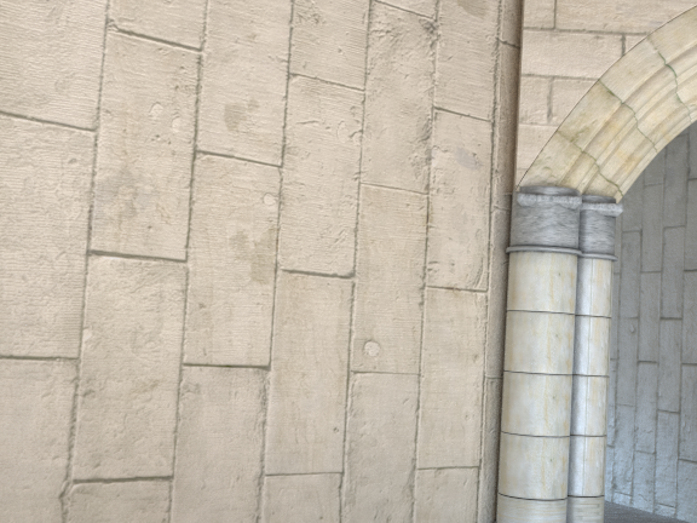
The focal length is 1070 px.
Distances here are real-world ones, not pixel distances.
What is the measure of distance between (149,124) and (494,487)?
77.1 inches

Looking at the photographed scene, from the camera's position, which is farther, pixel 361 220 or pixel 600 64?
pixel 600 64

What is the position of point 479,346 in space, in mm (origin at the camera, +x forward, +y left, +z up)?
(4162, -513, -333)

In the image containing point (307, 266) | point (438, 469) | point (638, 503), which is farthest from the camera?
point (638, 503)

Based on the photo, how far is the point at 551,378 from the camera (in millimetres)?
3987

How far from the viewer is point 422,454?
13.1 ft

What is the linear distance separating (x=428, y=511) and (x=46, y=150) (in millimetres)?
1905

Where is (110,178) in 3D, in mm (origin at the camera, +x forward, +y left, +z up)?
(3271, 713, 250)

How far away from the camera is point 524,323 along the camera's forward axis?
403cm

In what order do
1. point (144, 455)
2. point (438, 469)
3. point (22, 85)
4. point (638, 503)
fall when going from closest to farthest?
point (22, 85)
point (144, 455)
point (438, 469)
point (638, 503)

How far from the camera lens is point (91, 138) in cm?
324

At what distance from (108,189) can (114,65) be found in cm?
38

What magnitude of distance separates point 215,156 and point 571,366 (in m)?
1.58

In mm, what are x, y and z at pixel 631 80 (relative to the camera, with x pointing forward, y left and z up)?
(4098, -1098, 703)

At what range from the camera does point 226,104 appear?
351cm

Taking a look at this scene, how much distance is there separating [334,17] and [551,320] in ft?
4.50

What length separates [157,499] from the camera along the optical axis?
335 centimetres

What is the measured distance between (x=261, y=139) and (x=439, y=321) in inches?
39.5

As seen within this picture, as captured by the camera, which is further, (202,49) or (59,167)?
(202,49)

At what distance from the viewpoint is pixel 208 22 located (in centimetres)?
348

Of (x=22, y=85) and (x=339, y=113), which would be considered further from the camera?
(x=339, y=113)

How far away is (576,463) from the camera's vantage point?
4105 millimetres

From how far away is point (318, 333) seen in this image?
12.2 ft
